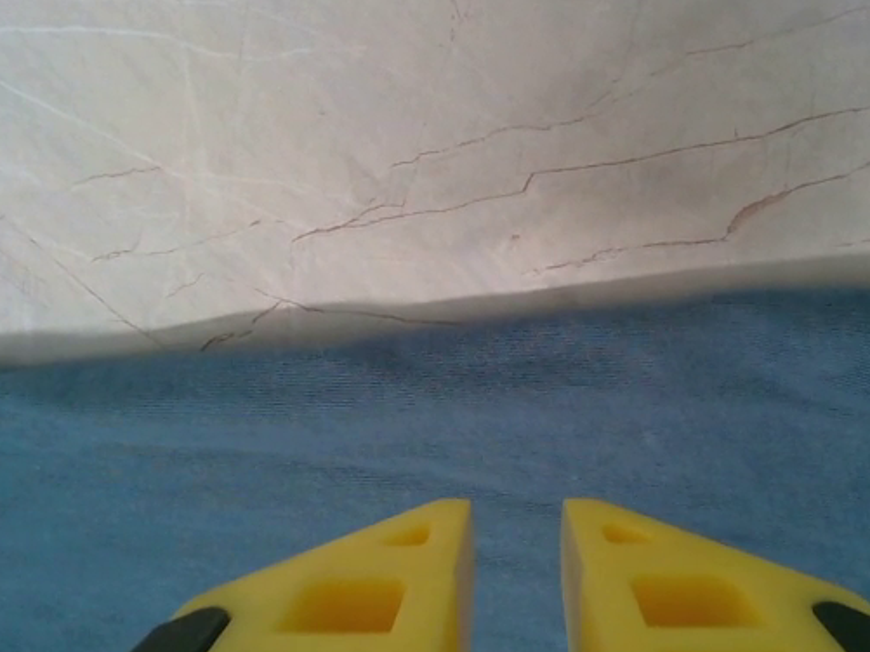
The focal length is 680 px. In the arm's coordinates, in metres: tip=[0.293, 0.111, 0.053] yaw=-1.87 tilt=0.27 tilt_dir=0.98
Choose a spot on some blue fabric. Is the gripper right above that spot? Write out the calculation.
Blue fabric: at (862, 439)
Going straight down, the gripper lands at: (568, 382)
Gap right in the image ~ 0.053 m
Gap up in the image ~ -0.005 m
Image right, in the arm's axes = (cos(yaw), sin(yaw)) = (cos(-1.87), sin(-1.87)) = (-0.295, -0.956)
Image up, in the arm's axes = (-sin(yaw), cos(yaw)) = (0.956, -0.295)
Move = gap right * image right + gap up * image up = 0.053 * (-0.295, -0.956) + (-0.005) * (0.956, -0.295) = (-0.020, -0.049) m
Target = tip + move = (0.293, 0.111) + (-0.020, -0.049) = (0.273, 0.062) m
Distance to move = sqrt((-0.020)**2 + (-0.049)**2) = 0.053 m
Lined up (within 0.02 m)? 0.053 >= 0.02, so no
